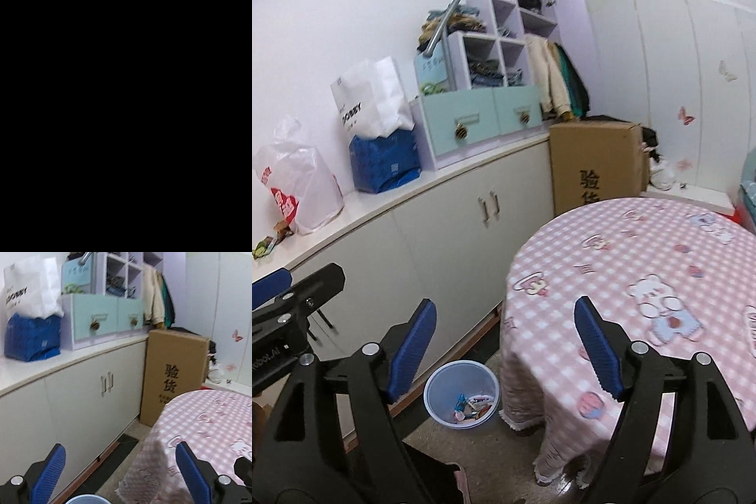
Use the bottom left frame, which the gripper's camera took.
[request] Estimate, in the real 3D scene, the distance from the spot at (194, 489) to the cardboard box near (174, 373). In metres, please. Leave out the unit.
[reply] 1.238
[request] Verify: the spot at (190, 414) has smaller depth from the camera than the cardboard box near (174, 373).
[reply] yes
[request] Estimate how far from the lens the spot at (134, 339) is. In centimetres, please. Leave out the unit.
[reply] 122.0
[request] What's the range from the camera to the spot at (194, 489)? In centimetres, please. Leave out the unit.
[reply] 7.2
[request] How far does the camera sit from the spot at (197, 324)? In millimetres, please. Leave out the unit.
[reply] 1690
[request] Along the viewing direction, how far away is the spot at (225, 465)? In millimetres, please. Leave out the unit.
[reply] 292
